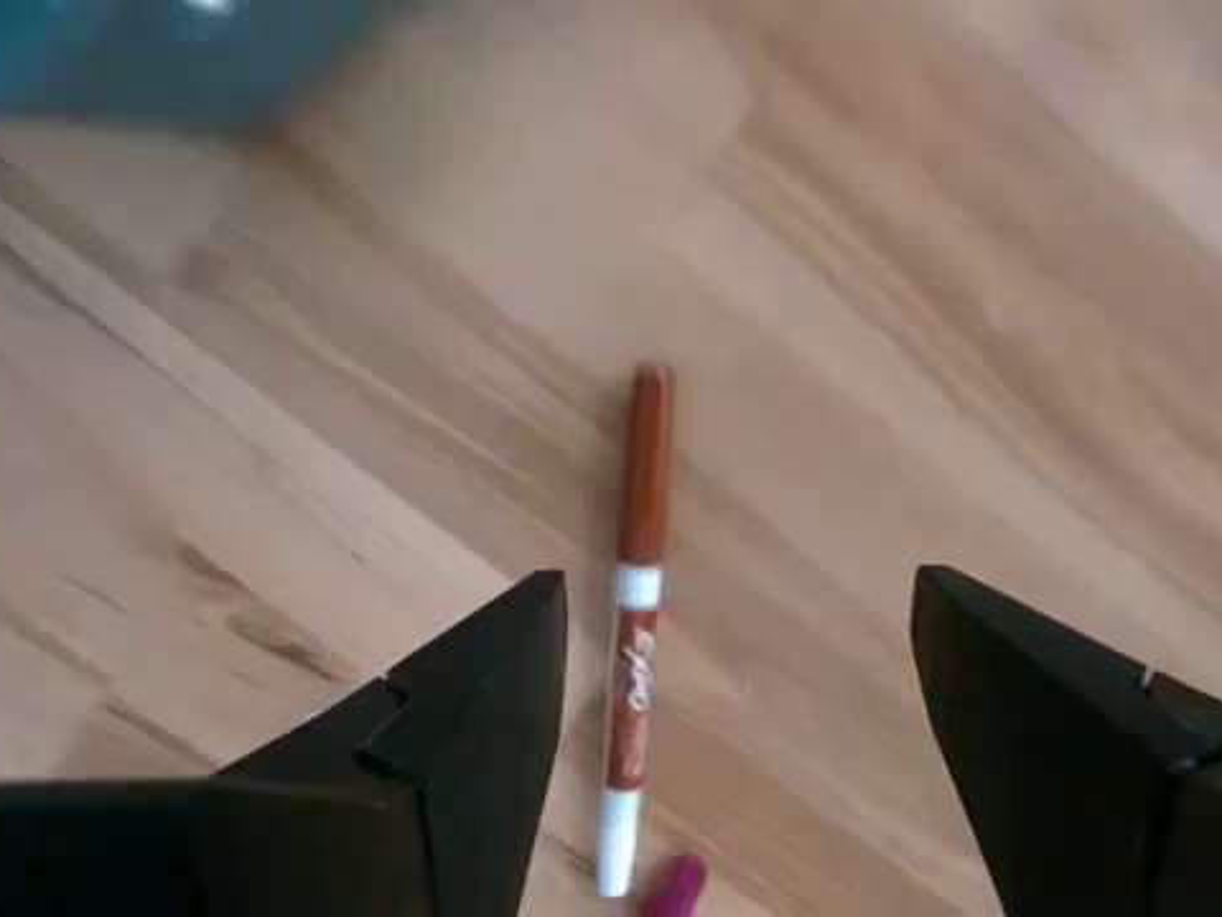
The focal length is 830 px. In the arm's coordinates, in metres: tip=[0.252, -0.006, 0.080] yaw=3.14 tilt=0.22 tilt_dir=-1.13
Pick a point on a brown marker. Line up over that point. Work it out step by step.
Brown marker: at (637, 587)
Where the gripper would land: (752, 472)
Error right in the image ≈ -0.028 m
Error up in the image ≈ -0.027 m
Image right, in the arm's axes = (cos(yaw), sin(yaw)) = (cos(3.14), sin(3.14)) = (-1.000, 0.002)
Image up, in the arm's axes = (-sin(yaw), cos(yaw)) = (-0.002, -1.000)
Move = error right · image right + error up · image up = -0.028 · (-1.000, 0.002) + (-0.027) · (-0.002, -1.000) = (0.028, 0.027) m
Target = tip + move = (0.252, -0.006) + (0.028, 0.027) = (0.280, 0.021) m
Distance to move = √(0.028² + 0.027²) = 0.039 m
Lined up before the move (within 0.02 m)? 0.039 ≥ 0.02, so no
